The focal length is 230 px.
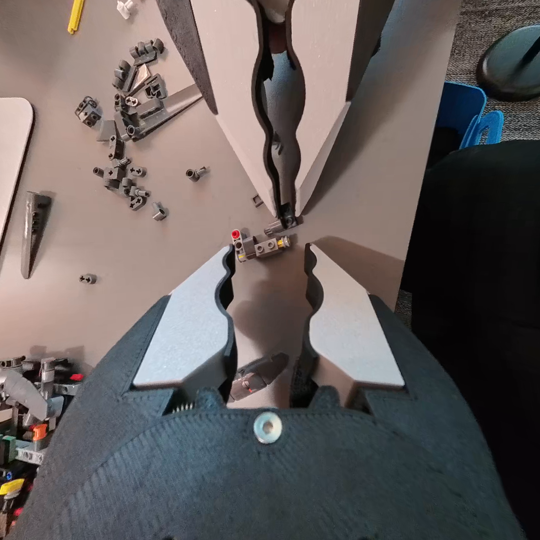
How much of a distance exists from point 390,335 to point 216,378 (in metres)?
0.058

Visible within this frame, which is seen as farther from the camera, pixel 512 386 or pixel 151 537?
pixel 512 386

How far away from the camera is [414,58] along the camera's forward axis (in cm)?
14.5

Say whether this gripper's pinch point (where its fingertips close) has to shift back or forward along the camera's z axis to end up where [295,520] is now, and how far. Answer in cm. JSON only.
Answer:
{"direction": "back", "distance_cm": 11.4}

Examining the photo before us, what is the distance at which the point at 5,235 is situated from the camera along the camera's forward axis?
0.811 ft

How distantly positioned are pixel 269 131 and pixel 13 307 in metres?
0.309

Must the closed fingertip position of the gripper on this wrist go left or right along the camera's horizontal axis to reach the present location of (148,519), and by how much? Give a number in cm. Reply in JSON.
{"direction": "left", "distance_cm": 2.0}

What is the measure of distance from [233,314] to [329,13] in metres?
0.159

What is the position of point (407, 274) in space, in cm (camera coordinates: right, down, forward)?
(22.8, 0.7, 37.5)

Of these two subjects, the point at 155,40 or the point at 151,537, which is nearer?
the point at 151,537

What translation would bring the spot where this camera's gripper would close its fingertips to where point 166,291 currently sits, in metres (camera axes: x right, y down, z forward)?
(-0.084, 0.033, 0.031)

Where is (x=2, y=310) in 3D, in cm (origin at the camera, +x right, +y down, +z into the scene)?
(-28.0, 4.2, 23.7)

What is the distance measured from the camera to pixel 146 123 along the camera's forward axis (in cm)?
20.1

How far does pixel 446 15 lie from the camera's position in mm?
142

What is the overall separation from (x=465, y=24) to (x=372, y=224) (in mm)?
1270

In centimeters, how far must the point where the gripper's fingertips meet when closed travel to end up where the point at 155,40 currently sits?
21.8

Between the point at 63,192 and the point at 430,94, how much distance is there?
0.320m

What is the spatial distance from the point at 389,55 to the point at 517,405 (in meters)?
0.326

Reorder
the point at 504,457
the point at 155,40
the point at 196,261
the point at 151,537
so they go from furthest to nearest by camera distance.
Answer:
the point at 504,457, the point at 155,40, the point at 196,261, the point at 151,537

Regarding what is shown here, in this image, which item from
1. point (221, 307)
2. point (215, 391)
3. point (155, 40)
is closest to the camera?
point (215, 391)

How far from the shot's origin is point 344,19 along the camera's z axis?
84 millimetres

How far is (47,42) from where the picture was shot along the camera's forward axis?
256mm

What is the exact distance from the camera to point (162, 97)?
0.650ft

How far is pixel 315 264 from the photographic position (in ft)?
0.376

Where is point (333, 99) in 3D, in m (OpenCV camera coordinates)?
(0.028, -0.075, 0.100)

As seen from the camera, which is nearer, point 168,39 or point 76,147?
point 168,39

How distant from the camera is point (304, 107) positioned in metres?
0.103
